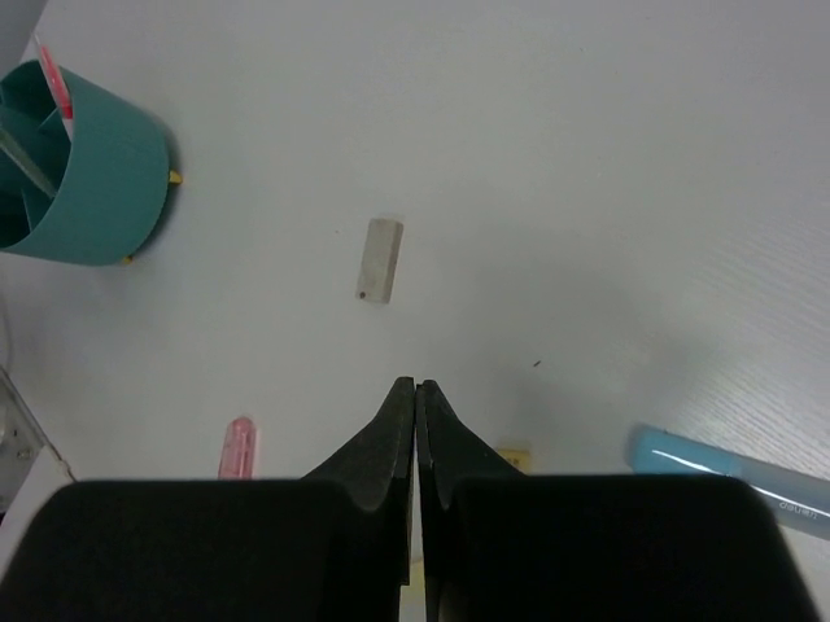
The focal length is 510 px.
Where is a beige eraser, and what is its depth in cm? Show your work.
Pixel: (379, 259)
Edges: (371, 302), (387, 218)
Span in the image = √((387 - 371)² + (302 - 218)²) = 86 px
True span ≈ 5.6 cm
Distance = focal length × true span / span in the image = 510 × 5.6 / 86 = 33.2 cm
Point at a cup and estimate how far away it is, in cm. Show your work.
Pixel: (97, 182)
Edges: (84, 79), (84, 263)
Span in the image = 263 - 79 = 184 px
True span ≈ 14.0 cm
Distance = focal length × true span / span in the image = 510 × 14.0 / 184 = 38.8 cm
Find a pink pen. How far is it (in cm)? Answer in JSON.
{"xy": [55, 84], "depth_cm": 35.1}
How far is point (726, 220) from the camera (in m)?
0.26
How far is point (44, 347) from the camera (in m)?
0.50
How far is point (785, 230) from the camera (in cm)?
24.4
